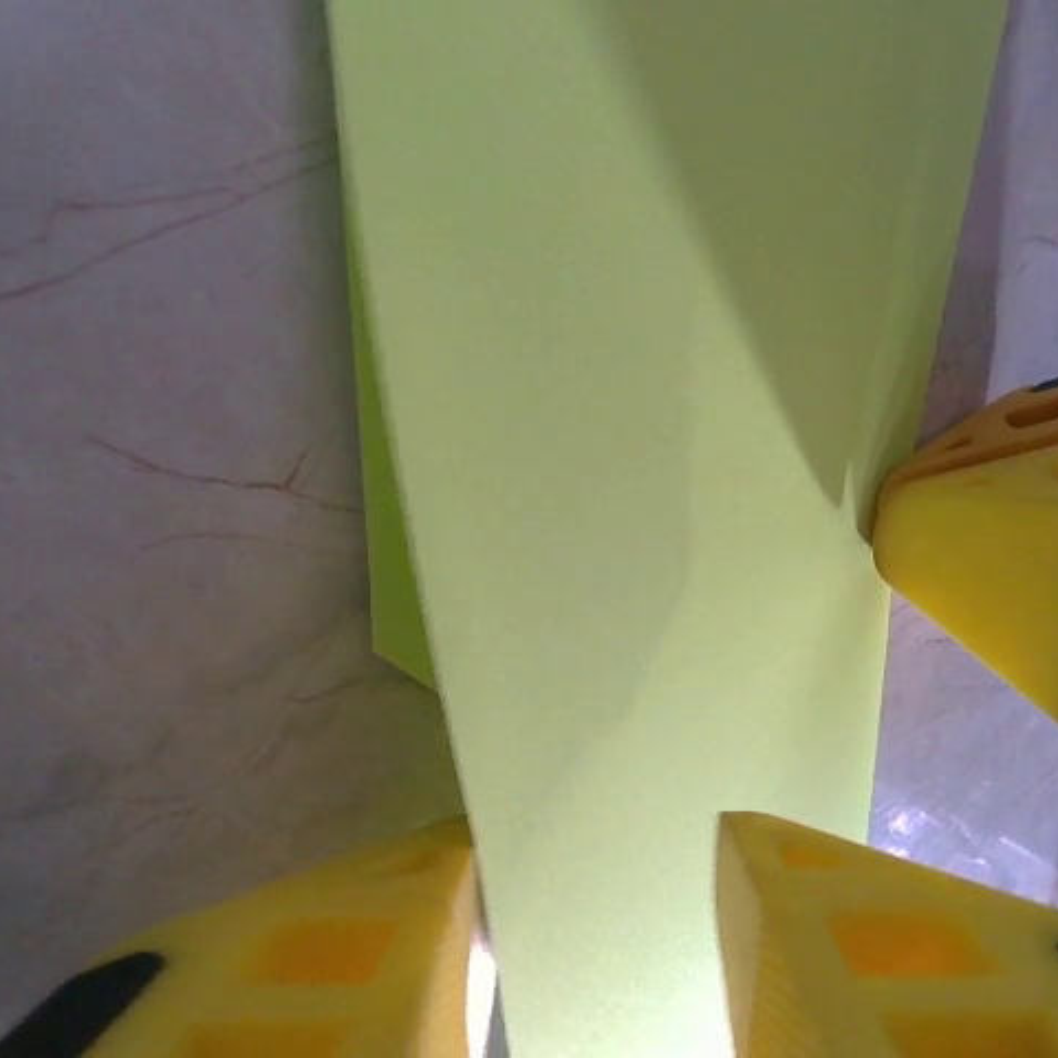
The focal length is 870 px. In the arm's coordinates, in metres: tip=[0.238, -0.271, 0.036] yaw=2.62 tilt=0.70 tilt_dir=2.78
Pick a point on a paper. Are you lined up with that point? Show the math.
Paper: pixel (651, 230)
Where the gripper would land if it went straight down: (510, 782)
Gap right in the picture: about 0.020 m
Gap up in the picture: about 0.063 m
Picture right, in the arm's axes = (cos(yaw), sin(yaw)) = (cos(2.62), sin(2.62)) = (-0.867, 0.498)
Picture up, in the arm's axes = (-sin(yaw), cos(yaw)) = (-0.498, -0.867)
Move = gap right * picture right + gap up * picture up = 0.020 * (-0.867, 0.498) + 0.063 * (-0.498, -0.867) = (-0.049, -0.045) m
Target = tip + move = (0.238, -0.271) + (-0.049, -0.045) = (0.189, -0.316) m
Length of the move = sqrt((-0.049)^2 + (-0.045)^2) = 0.067 m
Lined up (within 0.02 m)? 0.067 >= 0.02, so no
